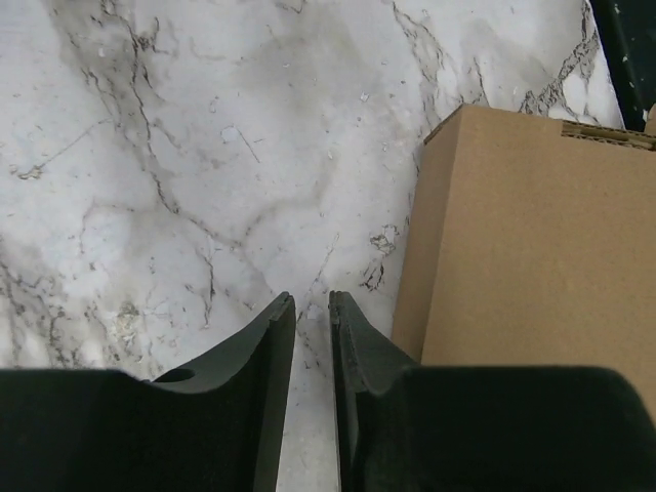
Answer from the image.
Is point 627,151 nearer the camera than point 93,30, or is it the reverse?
point 627,151
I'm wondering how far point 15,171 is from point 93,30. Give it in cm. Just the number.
6.8
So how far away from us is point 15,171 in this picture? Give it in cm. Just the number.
16.6
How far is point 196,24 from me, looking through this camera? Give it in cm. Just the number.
16.7
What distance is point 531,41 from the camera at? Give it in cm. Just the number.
17.0
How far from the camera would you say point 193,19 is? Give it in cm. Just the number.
16.7
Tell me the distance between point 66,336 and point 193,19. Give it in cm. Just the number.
14.4
